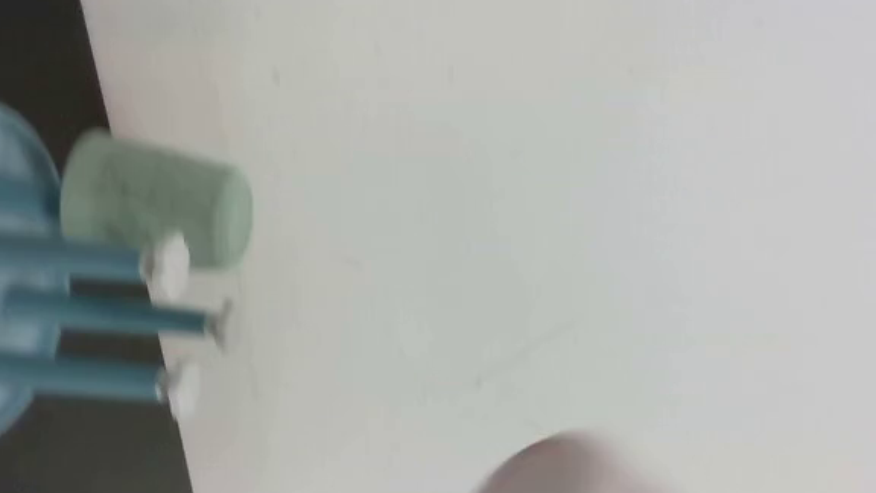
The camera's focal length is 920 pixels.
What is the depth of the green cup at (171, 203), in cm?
52.7
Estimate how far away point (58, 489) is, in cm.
71.2
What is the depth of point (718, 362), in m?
0.711
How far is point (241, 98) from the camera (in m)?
0.669
